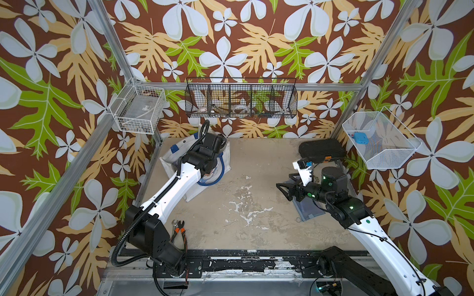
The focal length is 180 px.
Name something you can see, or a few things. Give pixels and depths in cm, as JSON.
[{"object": "orange handled pliers", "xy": [180, 224], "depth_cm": 87.2}, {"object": "black wire basket", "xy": [209, 97], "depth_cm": 98.6}, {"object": "blue small object in basket", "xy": [359, 138], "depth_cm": 87.3}, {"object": "black zippered case", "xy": [336, 151], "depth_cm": 110.4}, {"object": "white wire basket", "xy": [140, 106], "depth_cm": 88.1}]
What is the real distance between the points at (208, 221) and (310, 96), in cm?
87.2
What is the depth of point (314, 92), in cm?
100.2
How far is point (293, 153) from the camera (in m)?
1.17
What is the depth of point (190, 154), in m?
0.58
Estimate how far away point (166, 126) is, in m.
1.18
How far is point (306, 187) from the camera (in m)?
0.63
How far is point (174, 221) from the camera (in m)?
0.88
